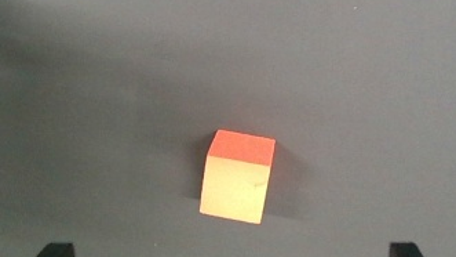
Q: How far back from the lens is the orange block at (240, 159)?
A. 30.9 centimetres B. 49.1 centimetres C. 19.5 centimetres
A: B.
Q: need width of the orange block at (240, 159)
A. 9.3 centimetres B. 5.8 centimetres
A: B.
